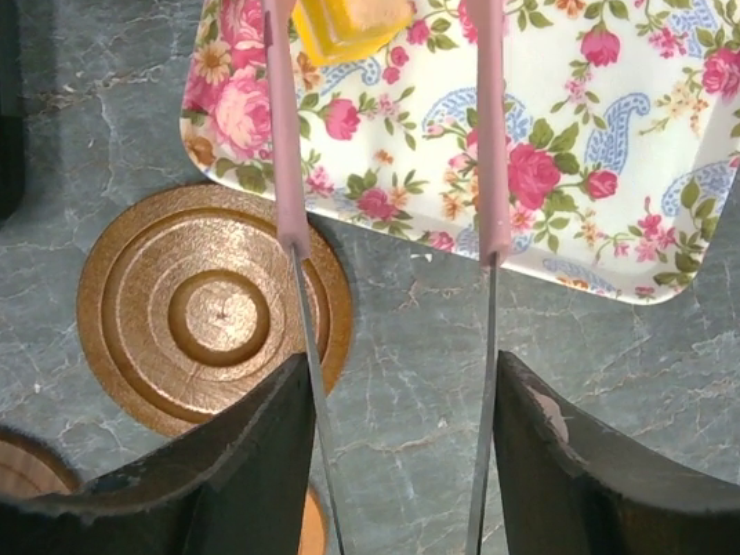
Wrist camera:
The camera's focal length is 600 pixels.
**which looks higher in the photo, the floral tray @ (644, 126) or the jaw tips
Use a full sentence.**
In the photo, the floral tray @ (644, 126) appears higher than the jaw tips.

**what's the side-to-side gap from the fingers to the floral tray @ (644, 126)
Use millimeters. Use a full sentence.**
The lateral move that lines the hand up with the floral tray @ (644, 126) is 99 mm to the right.

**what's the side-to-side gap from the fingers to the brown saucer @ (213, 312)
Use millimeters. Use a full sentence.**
The lateral move that lines the hand up with the brown saucer @ (213, 312) is 78 mm to the left.

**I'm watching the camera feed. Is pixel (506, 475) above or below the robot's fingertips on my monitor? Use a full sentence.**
Pixel (506, 475) appears below the robot's fingertips in the frame.

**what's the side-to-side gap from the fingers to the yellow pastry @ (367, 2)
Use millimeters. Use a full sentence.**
The lateral move that lines the hand up with the yellow pastry @ (367, 2) is 11 mm to the left.

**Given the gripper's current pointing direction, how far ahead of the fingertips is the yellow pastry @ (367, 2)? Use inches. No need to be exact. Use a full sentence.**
Along the gripper's pointing direction, the yellow pastry @ (367, 2) lies ahead of the fingertips by 5 in.

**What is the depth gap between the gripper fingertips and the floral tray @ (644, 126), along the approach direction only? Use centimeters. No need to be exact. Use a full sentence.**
The axial distance from the jaws to the floral tray @ (644, 126) is 13 cm.

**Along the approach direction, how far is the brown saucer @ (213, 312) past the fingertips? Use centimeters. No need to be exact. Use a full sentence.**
Along the tool axis, the brown saucer @ (213, 312) sits beyond the tool tip by 7 cm.

